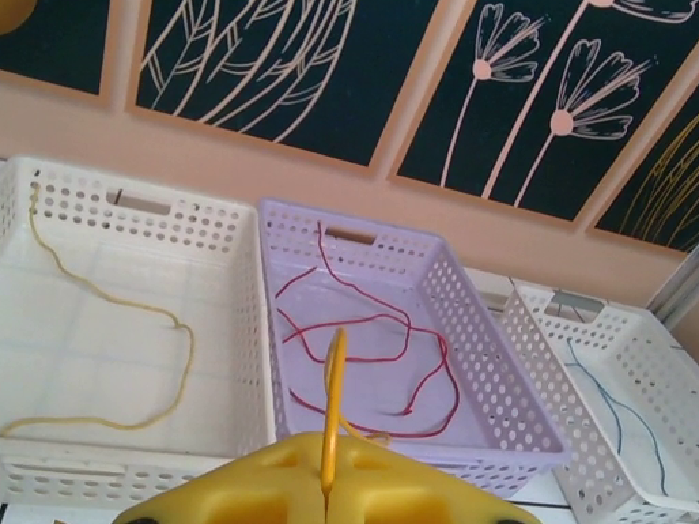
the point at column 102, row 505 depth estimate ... 355 mm.
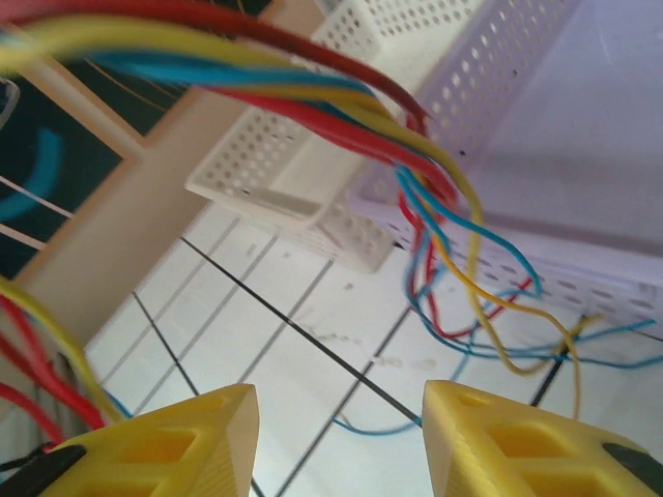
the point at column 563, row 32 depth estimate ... 354 mm.
